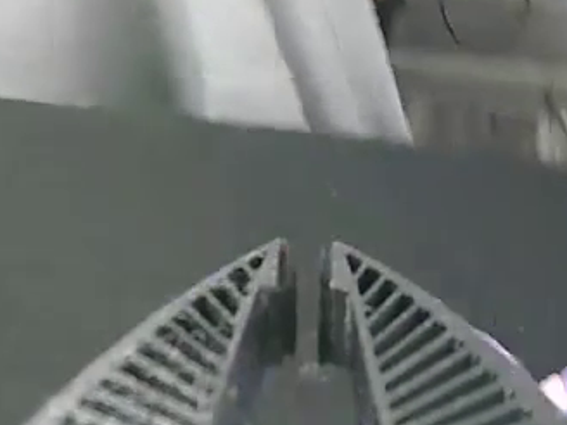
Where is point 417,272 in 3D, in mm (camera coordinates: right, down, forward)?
(70, 31, 411)

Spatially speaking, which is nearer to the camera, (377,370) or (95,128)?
(377,370)

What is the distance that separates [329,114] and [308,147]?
19.8 cm

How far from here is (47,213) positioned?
1.512 ft

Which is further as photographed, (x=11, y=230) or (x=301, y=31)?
(x=301, y=31)

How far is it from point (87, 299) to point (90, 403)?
0.341 meters

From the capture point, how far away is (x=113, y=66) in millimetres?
597

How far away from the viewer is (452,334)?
0.362 feet

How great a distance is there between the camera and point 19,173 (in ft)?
1.567

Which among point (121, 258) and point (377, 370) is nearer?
point (377, 370)

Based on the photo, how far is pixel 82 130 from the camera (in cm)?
48.7

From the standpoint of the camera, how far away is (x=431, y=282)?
1.335 feet

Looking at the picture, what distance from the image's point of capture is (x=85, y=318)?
426 millimetres

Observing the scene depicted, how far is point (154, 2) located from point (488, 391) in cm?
51.2

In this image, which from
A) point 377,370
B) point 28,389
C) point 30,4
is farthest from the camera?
point 30,4

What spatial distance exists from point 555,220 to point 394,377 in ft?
1.103

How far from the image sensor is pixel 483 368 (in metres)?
0.103

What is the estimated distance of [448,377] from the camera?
10.5 centimetres

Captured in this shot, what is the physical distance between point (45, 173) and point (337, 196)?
174 millimetres

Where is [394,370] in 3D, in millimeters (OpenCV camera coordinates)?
(15, 21, 106)

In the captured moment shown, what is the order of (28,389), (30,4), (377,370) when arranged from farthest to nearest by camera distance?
(30,4)
(28,389)
(377,370)

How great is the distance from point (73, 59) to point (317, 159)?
0.241 meters

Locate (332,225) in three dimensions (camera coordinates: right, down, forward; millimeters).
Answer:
(27, 7, 431)
